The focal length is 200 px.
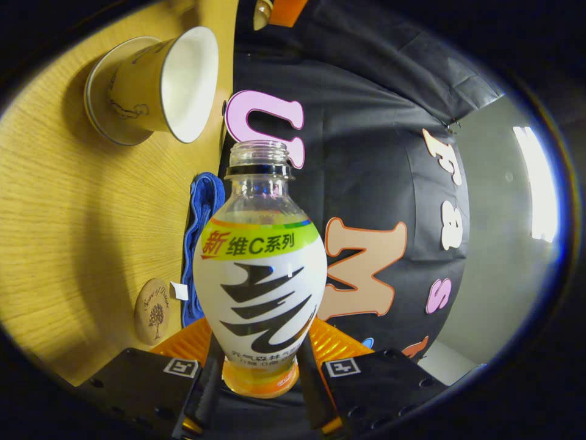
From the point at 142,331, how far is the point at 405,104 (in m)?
1.295

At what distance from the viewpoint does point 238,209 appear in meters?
0.079

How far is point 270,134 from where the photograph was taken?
0.668 meters

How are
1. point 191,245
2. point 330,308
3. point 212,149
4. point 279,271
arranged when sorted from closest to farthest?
1. point 279,271
2. point 191,245
3. point 212,149
4. point 330,308

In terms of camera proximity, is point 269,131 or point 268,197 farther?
point 269,131

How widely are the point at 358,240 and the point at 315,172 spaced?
1.001ft

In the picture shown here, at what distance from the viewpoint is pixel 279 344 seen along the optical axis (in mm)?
74

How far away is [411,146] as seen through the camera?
78.1 centimetres

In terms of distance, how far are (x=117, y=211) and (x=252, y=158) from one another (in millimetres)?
115

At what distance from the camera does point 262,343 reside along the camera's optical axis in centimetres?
7.1

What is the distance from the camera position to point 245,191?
8.6 centimetres

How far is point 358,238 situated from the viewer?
24.47 inches

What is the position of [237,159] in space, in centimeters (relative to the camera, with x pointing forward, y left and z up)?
(8.7, 2.6, 3.3)

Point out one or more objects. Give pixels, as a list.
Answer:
- table (55,232)
- water bottle (260,269)
- teacup (158,82)
- blue towel (189,254)

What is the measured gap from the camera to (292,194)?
0.655m

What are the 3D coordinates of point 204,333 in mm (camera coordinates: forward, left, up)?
(91, 51, -79)

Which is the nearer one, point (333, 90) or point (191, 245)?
point (191, 245)

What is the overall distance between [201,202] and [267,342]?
0.328 m
